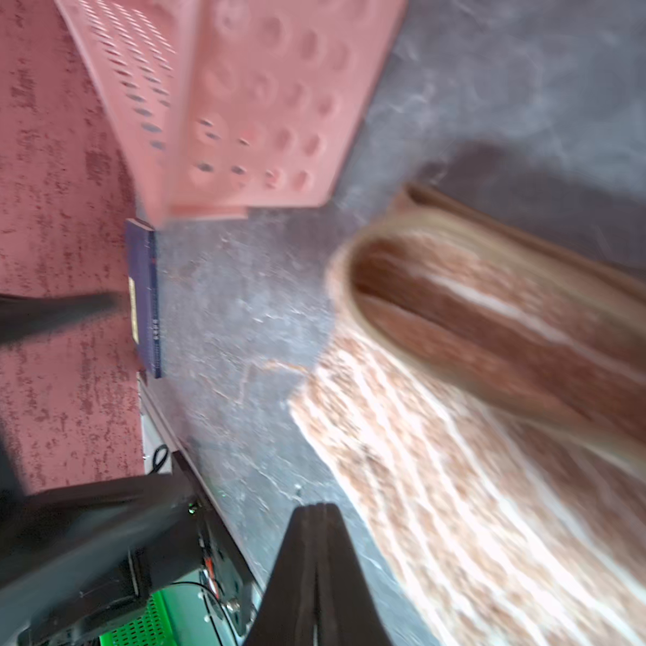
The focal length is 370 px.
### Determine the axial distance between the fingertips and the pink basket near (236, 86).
80 mm

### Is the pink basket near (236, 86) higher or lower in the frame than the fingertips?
Higher

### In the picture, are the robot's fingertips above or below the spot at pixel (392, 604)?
Above

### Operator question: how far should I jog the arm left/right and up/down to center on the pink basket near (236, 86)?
Left by 26 mm, up by 99 mm

